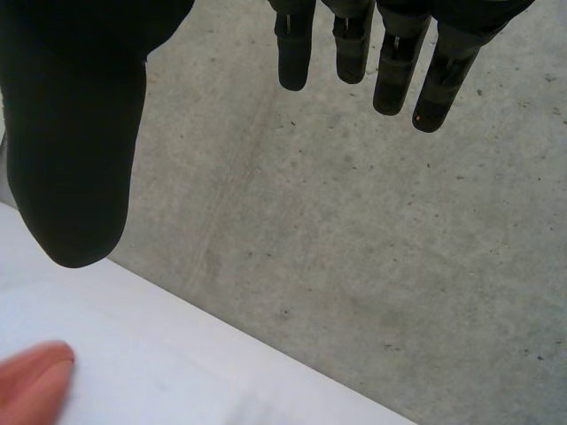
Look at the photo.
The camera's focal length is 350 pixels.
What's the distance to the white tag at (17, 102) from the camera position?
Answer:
Not in the image
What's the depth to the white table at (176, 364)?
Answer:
Roughly 522 mm
